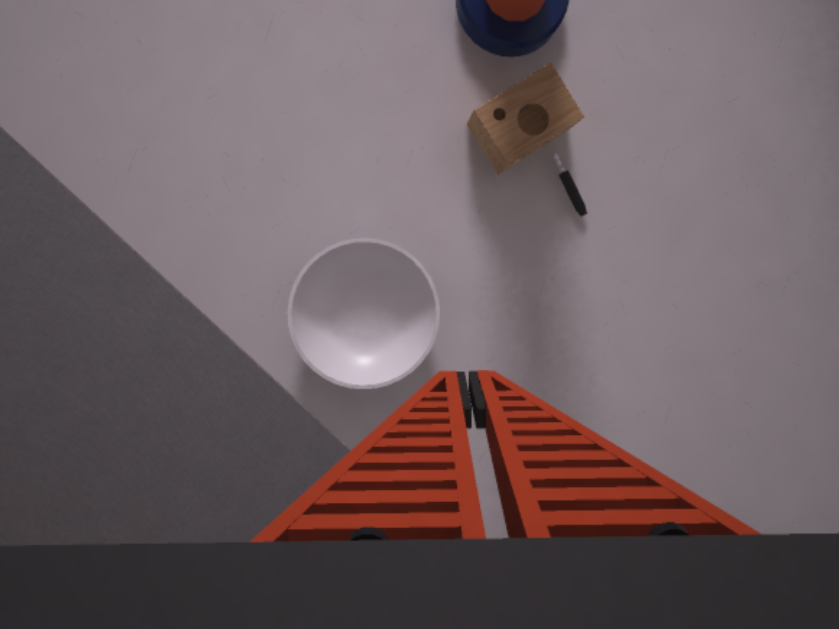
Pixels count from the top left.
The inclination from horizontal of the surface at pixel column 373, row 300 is 0°.
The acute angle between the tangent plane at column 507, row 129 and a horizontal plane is 0°.
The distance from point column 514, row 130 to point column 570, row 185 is 2.8 in.
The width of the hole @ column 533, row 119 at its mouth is 1.0 in.
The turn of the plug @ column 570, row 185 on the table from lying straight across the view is 63°.
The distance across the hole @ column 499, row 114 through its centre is 0.4 in.
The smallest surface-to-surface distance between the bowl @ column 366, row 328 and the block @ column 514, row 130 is 3.9 in.
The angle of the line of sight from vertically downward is 6°.
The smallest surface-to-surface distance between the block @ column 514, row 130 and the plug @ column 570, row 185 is 0.4 in.
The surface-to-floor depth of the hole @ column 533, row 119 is 0.5 in.
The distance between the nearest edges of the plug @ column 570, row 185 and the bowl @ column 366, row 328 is 5.4 in.
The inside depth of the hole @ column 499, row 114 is 0.3 in.
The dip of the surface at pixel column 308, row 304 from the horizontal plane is 48°.
